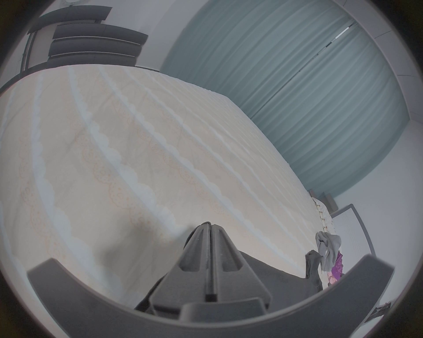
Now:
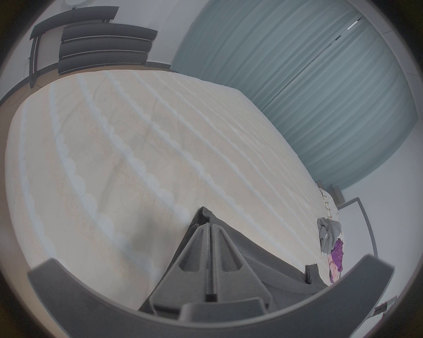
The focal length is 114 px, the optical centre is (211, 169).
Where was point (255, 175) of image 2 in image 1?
[246, 197]
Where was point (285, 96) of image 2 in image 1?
[275, 104]
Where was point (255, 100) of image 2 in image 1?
[244, 108]
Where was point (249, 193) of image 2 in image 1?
[237, 228]
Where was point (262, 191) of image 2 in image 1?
[256, 219]
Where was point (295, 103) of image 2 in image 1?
[285, 111]
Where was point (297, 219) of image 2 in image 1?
[296, 244]
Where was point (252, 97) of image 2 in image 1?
[241, 104]
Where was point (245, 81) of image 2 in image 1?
[234, 88]
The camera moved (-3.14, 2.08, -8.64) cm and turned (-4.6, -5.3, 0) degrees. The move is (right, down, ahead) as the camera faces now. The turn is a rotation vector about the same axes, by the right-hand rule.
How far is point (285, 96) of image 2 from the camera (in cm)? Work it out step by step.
In image 1: (275, 104)
Lens distortion: too large to triangulate
Depth by eye ≈ 102.5 cm
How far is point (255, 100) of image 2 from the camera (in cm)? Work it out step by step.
In image 1: (244, 108)
Lens distortion: too large to triangulate
Depth by eye ≈ 120.7 cm
